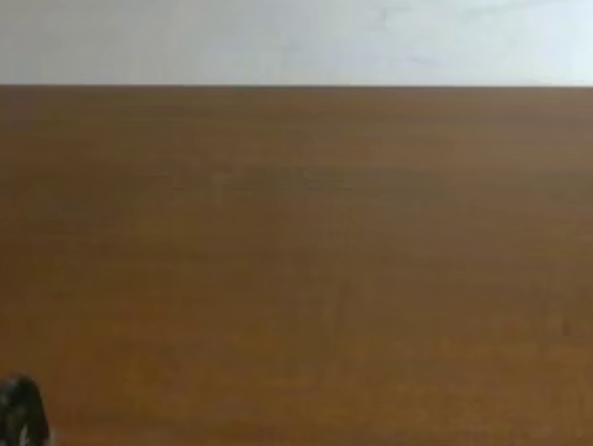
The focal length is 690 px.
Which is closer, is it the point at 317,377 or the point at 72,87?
the point at 317,377

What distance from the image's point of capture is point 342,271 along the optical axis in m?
0.40

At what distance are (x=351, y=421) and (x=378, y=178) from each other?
0.704 ft

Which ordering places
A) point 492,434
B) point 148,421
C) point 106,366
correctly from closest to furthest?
point 492,434, point 148,421, point 106,366

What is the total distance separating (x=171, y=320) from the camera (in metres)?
0.39

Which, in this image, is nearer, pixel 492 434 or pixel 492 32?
pixel 492 434

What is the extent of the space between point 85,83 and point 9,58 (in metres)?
0.08

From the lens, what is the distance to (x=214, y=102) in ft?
2.06

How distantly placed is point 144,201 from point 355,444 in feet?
0.84

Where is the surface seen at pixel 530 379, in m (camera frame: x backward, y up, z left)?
(-0.317, -0.074, -0.111)

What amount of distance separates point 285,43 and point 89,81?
0.667ft

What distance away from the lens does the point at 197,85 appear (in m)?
0.67

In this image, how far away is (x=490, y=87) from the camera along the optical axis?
597 millimetres

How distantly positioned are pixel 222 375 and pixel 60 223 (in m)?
0.20

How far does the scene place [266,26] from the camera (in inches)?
24.25

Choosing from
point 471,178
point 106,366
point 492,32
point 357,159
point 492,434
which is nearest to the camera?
point 492,434

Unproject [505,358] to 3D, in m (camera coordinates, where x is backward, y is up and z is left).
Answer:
(-0.329, -0.066, -0.102)

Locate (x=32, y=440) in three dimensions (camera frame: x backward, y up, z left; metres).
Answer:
(-0.098, -0.029, 0.034)

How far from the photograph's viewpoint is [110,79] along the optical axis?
684 millimetres

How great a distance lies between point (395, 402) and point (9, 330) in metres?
0.21

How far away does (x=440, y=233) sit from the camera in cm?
42.1

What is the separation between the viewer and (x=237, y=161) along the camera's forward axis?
1.740 ft

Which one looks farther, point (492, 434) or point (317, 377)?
point (317, 377)
